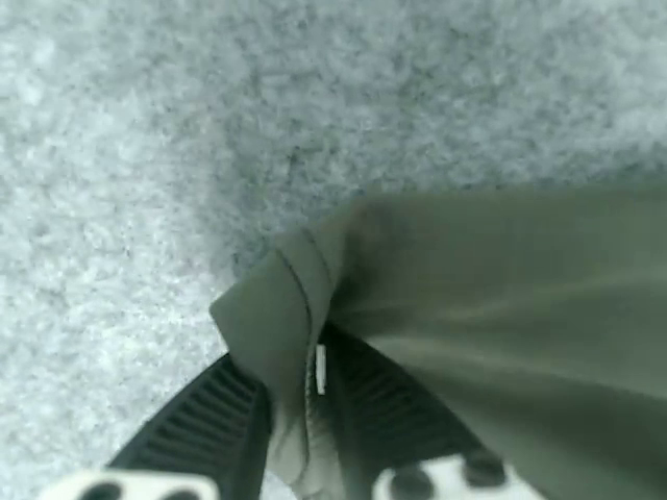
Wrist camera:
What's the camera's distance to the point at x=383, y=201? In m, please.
0.108 metres.
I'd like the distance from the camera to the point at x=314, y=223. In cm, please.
11.0 centimetres.
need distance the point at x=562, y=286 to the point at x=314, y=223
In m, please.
0.061 metres.
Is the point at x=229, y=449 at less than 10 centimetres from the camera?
Yes.
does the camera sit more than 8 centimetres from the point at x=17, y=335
Yes.
